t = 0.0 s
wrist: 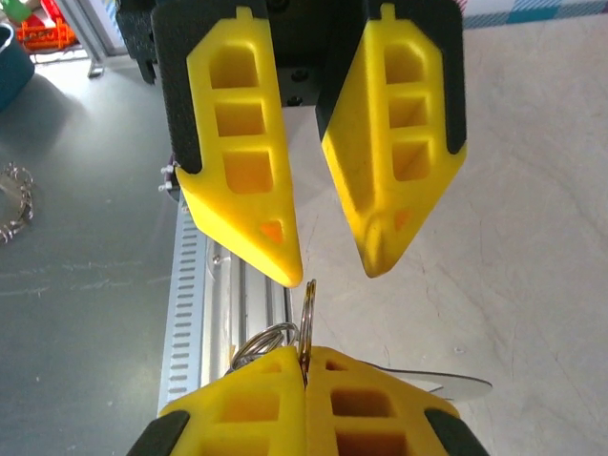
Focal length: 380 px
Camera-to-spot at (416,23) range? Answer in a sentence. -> The spot at (416,23) appears at a camera distance of 0.095 meters.
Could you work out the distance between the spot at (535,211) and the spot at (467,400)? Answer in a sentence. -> Between the spot at (535,211) and the spot at (467,400), the distance is 0.242 meters.
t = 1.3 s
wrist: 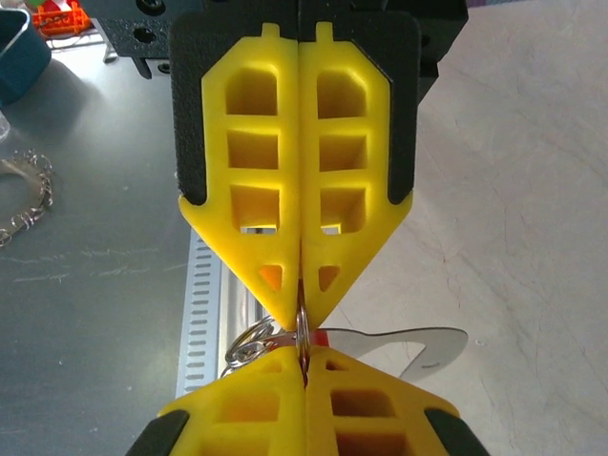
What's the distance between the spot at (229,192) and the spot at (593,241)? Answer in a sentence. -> The vector from the spot at (229,192) to the spot at (593,241) has a length of 0.459 meters.
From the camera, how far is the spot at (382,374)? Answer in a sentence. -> The distance between the camera and the spot at (382,374) comes out to 0.076 meters.
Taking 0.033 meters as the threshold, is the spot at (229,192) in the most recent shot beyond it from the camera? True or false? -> true
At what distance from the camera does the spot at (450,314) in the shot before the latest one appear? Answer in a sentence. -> The depth of the spot at (450,314) in the shot before the latest one is 0.393 meters.
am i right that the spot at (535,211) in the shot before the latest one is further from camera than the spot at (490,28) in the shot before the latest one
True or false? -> false
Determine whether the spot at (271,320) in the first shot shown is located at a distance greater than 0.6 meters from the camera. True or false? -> false
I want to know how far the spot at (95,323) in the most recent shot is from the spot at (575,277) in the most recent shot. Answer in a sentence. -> Measured in 3D, the distance from the spot at (95,323) in the most recent shot to the spot at (575,277) in the most recent shot is 0.512 meters.
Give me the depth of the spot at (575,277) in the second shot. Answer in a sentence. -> The range from the camera to the spot at (575,277) in the second shot is 0.386 meters.
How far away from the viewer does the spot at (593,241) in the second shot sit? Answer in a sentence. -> The range from the camera to the spot at (593,241) in the second shot is 0.401 meters.
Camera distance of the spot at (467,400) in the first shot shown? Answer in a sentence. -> The spot at (467,400) in the first shot shown has a depth from the camera of 0.352 meters.
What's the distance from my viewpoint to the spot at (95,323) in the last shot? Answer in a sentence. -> The spot at (95,323) in the last shot is at a depth of 0.408 meters.
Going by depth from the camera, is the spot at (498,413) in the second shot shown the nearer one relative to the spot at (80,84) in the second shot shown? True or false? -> true
